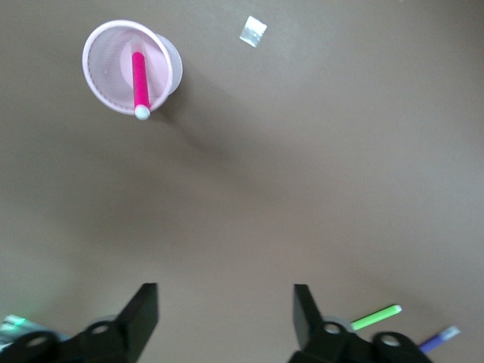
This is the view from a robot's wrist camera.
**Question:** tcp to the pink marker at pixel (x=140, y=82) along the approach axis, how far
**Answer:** It's 0.173 m.

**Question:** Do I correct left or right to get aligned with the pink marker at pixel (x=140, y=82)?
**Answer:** Hmm, left.

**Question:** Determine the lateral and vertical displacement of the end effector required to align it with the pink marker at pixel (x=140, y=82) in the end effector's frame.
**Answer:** Shift 0.105 m to the left and 0.161 m up.

